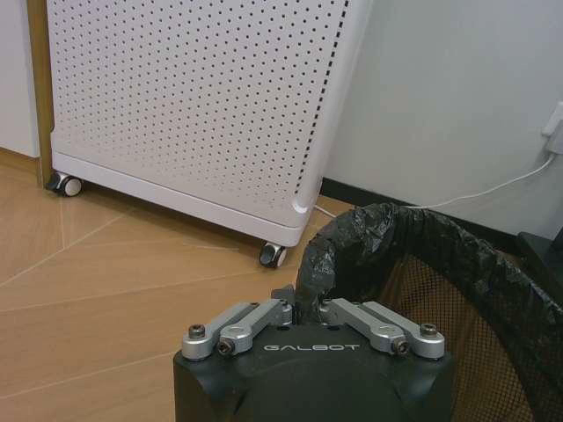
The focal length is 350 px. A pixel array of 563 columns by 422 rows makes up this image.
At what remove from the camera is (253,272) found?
0.686 m

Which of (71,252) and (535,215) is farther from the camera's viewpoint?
(535,215)

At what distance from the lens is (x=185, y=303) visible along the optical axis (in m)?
0.565

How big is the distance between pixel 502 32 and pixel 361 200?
22.23 inches

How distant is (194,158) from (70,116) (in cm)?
27.6

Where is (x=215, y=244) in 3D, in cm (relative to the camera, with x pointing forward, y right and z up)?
(73.6, -14.4, -6.1)

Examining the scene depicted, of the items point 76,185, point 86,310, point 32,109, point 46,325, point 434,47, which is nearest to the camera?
point 46,325

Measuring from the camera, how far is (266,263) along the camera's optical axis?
0.676 meters

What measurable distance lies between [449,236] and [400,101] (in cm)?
80.4

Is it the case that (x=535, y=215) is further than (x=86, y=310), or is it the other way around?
(x=535, y=215)

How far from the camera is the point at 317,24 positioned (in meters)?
0.519

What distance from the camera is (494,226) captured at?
1.037 meters

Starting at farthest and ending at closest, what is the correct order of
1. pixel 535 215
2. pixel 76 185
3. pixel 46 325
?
pixel 535 215
pixel 76 185
pixel 46 325

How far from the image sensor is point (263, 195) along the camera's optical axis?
0.649 metres

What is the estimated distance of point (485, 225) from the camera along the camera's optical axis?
1044 mm

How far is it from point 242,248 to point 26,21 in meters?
0.579

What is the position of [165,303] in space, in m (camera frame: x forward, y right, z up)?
(0.555, -0.188, -0.141)

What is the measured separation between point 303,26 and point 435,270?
1.390 ft

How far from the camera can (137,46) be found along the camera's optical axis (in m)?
0.598

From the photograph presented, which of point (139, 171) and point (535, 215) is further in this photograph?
point (535, 215)

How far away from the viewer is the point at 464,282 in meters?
0.277

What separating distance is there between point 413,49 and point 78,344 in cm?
98.6

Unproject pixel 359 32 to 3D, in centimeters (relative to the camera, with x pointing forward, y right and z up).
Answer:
(55.1, 12.2, 29.4)
